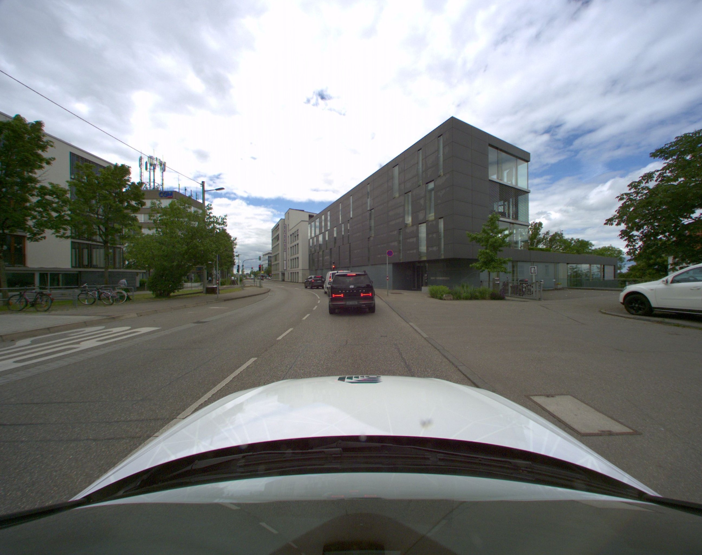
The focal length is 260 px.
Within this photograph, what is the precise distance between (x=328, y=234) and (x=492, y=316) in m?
37.5

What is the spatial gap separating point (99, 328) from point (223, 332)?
4.36 metres

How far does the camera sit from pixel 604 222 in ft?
43.3

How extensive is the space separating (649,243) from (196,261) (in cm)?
2490

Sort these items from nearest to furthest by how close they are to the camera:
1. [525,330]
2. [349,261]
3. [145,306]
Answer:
[525,330], [145,306], [349,261]

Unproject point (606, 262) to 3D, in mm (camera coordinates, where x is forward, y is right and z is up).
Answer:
(35592, 33984, 1783)

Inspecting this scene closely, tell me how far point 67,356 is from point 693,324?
15337mm

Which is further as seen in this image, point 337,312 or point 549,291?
point 549,291

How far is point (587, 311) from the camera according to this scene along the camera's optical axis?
10459mm

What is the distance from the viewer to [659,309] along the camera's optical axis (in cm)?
839

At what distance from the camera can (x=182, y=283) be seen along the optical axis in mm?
18289

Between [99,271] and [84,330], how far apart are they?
23832mm

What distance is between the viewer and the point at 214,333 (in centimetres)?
761

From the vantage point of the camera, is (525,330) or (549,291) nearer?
(525,330)

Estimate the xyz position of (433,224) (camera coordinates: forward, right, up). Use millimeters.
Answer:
(21307, 6308, 4129)

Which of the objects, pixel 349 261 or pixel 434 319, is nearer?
pixel 434 319

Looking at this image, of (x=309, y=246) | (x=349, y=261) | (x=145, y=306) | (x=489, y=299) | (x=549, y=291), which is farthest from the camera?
(x=309, y=246)

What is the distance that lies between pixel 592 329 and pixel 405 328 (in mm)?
4779

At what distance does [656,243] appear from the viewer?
11.1 metres

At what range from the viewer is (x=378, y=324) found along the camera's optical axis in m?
8.17

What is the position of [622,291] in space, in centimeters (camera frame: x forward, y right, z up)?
(950, 965, -55)

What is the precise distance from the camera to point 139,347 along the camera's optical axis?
240 inches

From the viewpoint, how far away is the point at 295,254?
6843 cm
